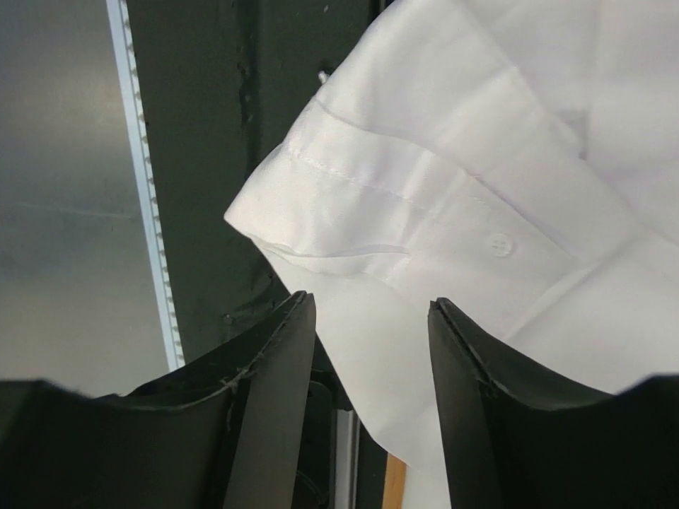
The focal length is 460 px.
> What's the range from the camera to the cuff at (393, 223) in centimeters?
It's roughly 21.0 cm from the lens.
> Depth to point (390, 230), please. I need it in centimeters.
Roughly 21.2 cm from the viewpoint.
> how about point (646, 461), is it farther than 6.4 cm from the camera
No
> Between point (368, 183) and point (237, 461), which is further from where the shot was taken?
I'd go with point (368, 183).
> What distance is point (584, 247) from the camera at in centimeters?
It's about 19.8 cm away.
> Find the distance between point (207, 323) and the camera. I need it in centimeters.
Somewhere near 28.3 cm.
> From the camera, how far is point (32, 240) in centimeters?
About 30.2 cm from the camera.
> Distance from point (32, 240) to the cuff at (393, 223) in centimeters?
It's about 23.8 cm.
